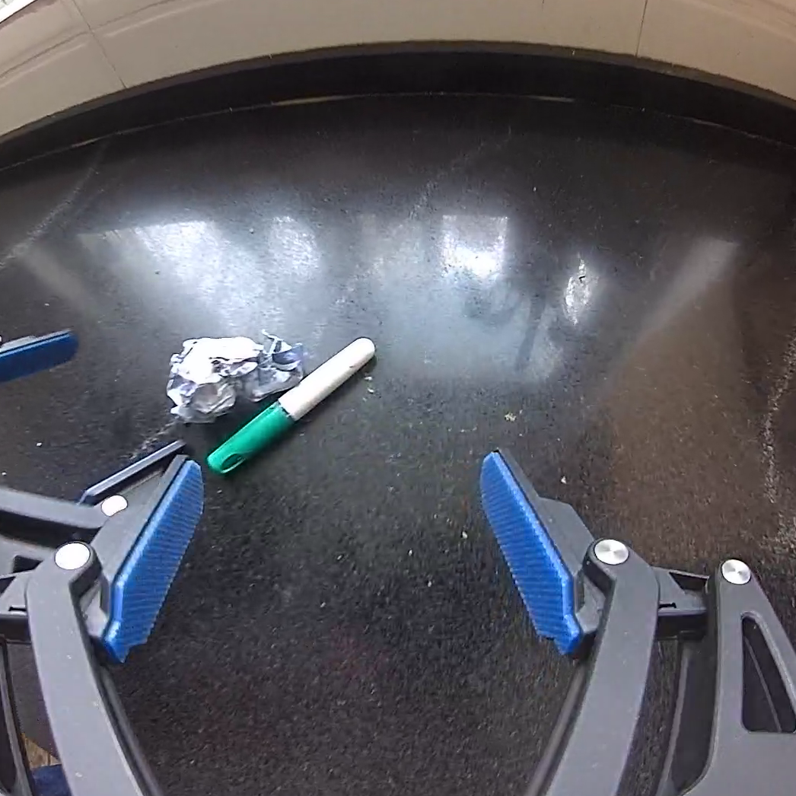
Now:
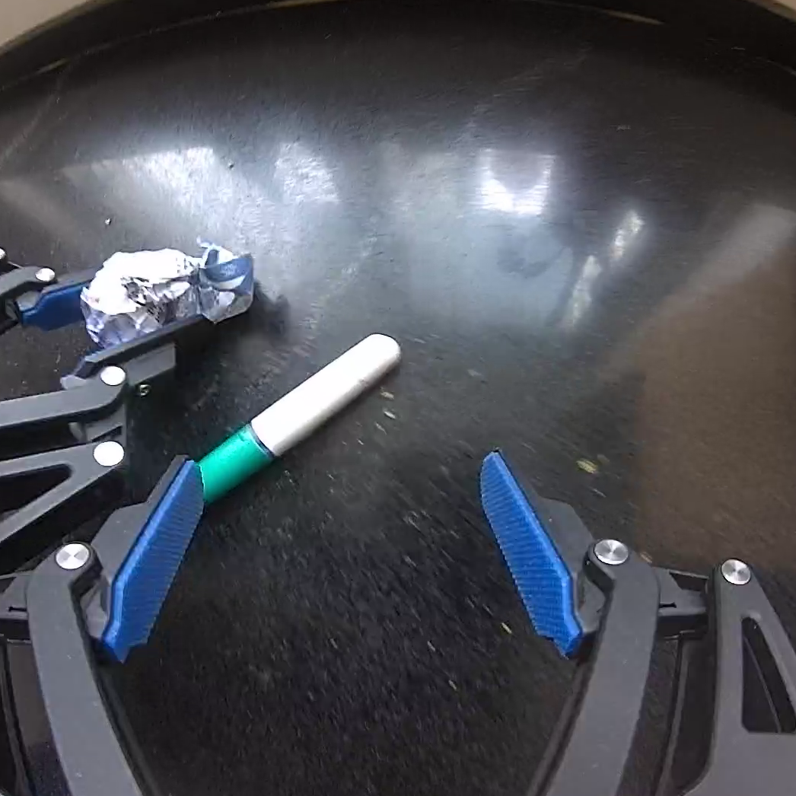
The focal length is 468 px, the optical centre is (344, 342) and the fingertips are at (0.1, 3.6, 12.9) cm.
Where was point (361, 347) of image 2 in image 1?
[352, 344]
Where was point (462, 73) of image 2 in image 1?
[419, 160]
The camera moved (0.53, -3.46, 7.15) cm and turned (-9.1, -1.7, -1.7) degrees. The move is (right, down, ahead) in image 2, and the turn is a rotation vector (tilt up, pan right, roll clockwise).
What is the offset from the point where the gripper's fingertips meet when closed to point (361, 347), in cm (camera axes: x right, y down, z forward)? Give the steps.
Same point in image 1: (352, 344)
Lens distortion: small
Corrected for the turn = (352, 344) rotated by (9.1, 1.7, 1.7) degrees = (367, 270)
Parallax in y = 270 − 347 = -77 px
Pixels from centre = 270 − 342 = -72 px
Depth = (focal length × move down − pixels from centre × move ahead) / parallax = (468 × (-3.46) − (-72) × 7.15) / (-77) = (-1619.28 − (-514.8)) / (-77) = -1104.48 / (-77) = 14.3 cm
Right of the camera = (x − centre x) × depth / focal length = (361 − 344) × 14.3 / 468 = 0.5 cm
Down from the camera = (y − centre y) × depth / focal length = (347 − 342) × 14.3 / 468 = 0.2 cm
From the fingertips = (right, down, depth) − fingertips = (0.5, 0.2, 14.3) − (0.1, 3.6, 12.9) = (0.4, -3.4, 1.4) cm
Would closing now pinch that exact spot? no
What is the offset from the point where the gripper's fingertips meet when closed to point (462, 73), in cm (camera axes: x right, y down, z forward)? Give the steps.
Same point in image 1: (419, 160)
Lens distortion: too large to triangulate
Depth ≈ 18.6 cm
Right of the camera ≈ 5.5 cm
Down from the camera ≈ -12.5 cm
From the fingertips = (right, down, depth) − fingertips = (5.5, -12.5, 18.6) − (0.1, 3.6, 12.9) = (5.4, -16.1, 5.7) cm
Would closing now pinch that exact spot? no
